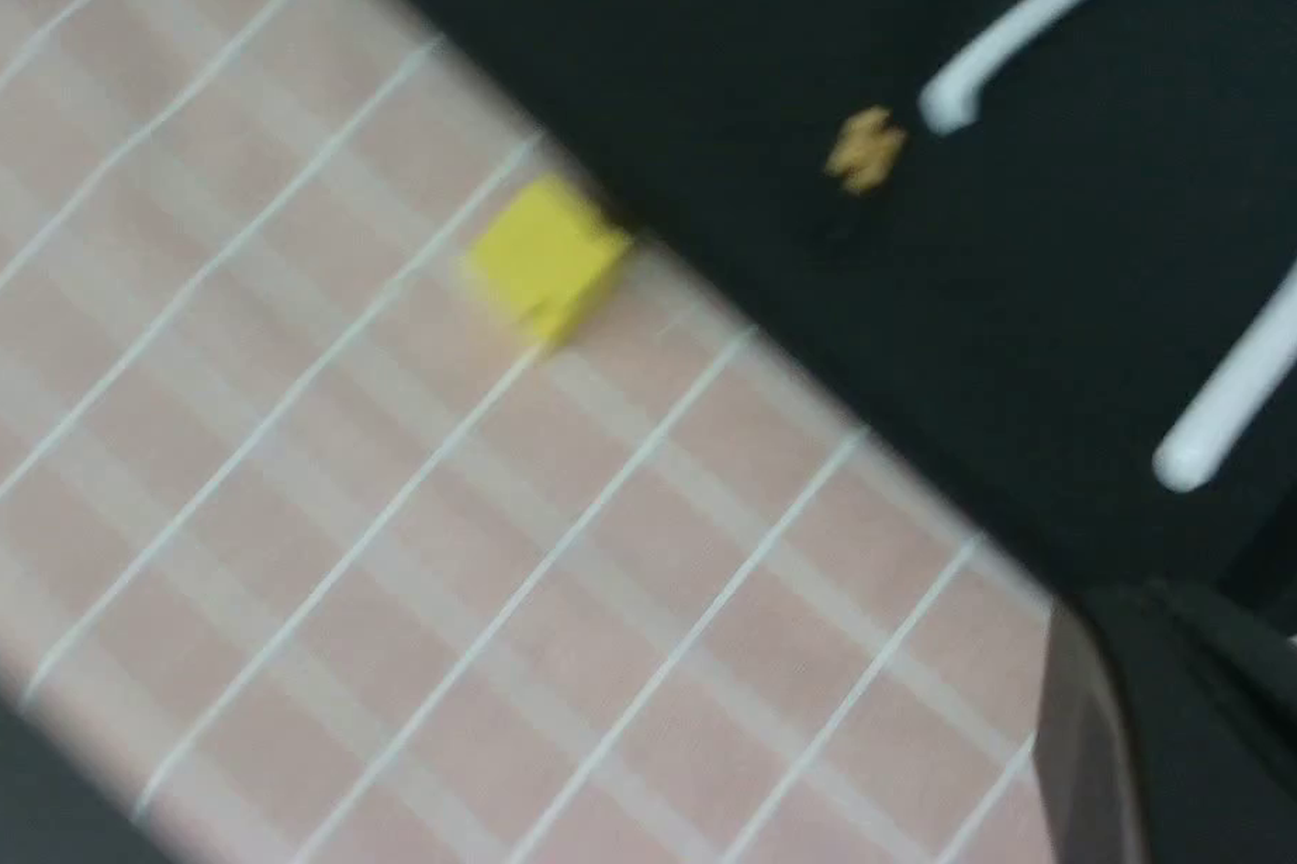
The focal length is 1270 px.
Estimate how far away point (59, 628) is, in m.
0.392
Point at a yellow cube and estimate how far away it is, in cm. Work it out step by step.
Location: (547, 261)
Edges: (495, 315), (600, 207)
Apparent size = √((600 − 495)² + (315 − 207)²) = 151 px
Actual size ≈ 4.8 cm
Distance = focal length × actual size ÷ apparent size = 1270 × 4.8 ÷ 151 = 40.4 cm
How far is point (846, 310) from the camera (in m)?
0.402
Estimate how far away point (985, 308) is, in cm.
40.1
